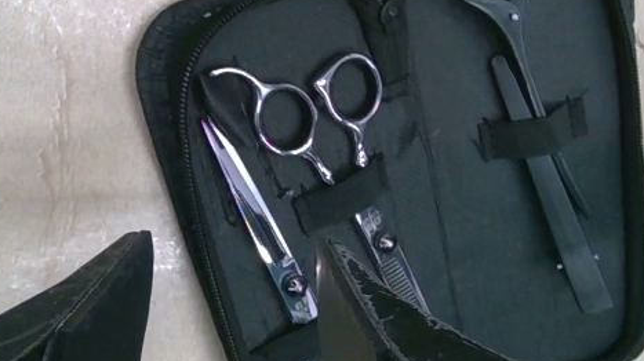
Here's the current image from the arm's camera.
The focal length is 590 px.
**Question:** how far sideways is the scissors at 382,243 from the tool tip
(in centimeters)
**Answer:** 5.5 to the right

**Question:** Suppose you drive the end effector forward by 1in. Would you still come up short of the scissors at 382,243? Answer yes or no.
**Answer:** yes

